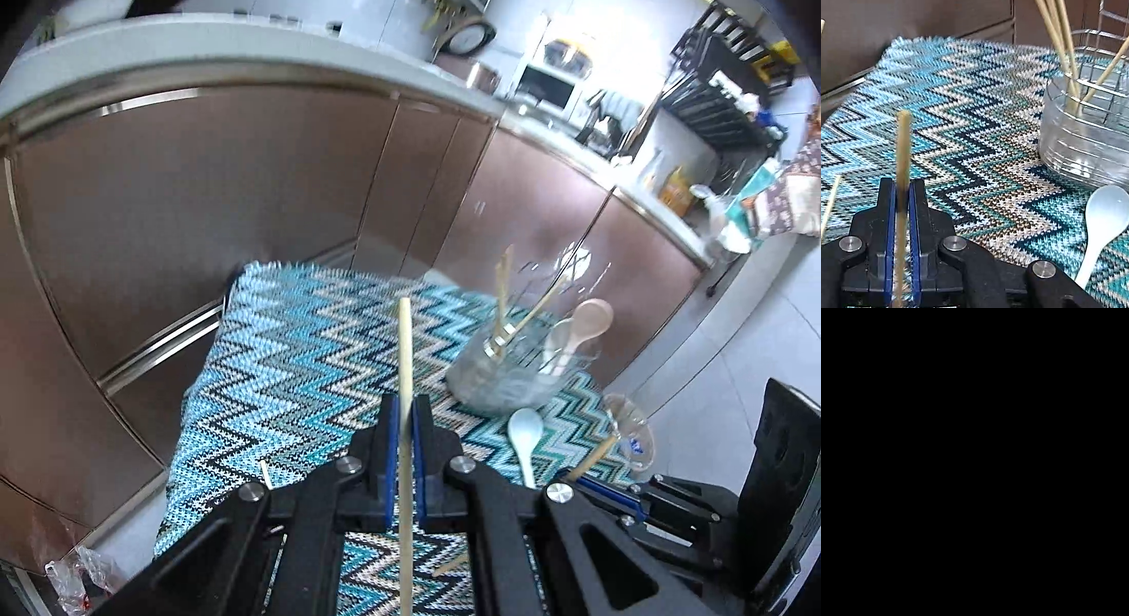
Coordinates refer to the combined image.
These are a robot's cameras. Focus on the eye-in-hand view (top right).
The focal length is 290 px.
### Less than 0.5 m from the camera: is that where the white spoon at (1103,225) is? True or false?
True.

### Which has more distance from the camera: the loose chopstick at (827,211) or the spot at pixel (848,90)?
The spot at pixel (848,90).

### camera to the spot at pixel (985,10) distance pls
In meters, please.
About 0.558 m from the camera.

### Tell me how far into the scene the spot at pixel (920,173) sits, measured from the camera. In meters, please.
That's 0.324 m.

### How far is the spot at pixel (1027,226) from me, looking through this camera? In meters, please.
Somewhere near 0.281 m.

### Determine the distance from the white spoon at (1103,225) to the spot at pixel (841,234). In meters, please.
About 0.266 m, straight-line.

